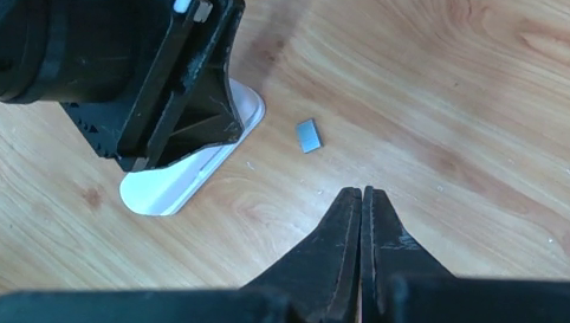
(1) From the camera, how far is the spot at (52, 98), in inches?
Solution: 8.7 inches
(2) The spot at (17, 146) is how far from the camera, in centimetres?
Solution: 42.6 centimetres
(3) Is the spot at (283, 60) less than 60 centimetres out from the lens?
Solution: yes
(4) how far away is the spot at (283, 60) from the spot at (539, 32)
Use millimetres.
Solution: 166 millimetres
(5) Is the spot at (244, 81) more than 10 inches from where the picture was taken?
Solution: yes
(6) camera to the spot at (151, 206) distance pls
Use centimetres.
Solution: 33.4 centimetres
